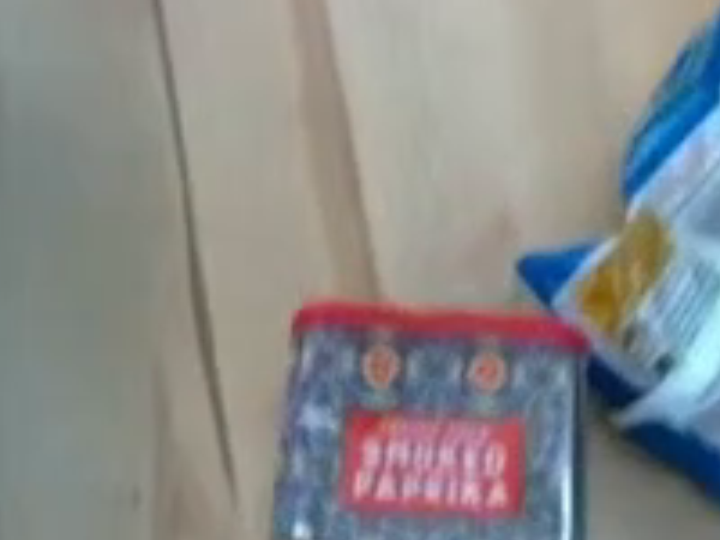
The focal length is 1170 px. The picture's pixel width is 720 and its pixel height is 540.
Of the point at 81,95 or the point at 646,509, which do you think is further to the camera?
the point at 81,95

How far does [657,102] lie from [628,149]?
18mm

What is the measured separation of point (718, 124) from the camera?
293 millimetres

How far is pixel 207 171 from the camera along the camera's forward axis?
1.032ft

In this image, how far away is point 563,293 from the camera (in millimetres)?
271

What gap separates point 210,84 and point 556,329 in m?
0.126

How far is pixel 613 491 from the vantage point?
282 millimetres

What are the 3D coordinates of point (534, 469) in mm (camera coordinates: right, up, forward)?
(37, -42, 239)

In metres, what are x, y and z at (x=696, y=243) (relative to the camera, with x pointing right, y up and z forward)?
(0.080, 0.006, 0.271)

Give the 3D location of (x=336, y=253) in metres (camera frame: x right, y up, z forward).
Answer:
(-0.005, 0.004, 0.306)

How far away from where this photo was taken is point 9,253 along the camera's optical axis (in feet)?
0.998

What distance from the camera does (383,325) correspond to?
25.0 cm

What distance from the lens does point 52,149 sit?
1.036ft

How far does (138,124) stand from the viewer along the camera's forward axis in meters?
0.319

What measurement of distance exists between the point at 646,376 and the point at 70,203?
15.1 centimetres

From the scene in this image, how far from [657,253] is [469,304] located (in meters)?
0.055

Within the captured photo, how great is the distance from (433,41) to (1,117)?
0.378 feet

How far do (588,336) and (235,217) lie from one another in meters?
0.098

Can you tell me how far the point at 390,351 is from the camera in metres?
0.248

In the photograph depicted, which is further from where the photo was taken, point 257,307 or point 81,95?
point 81,95
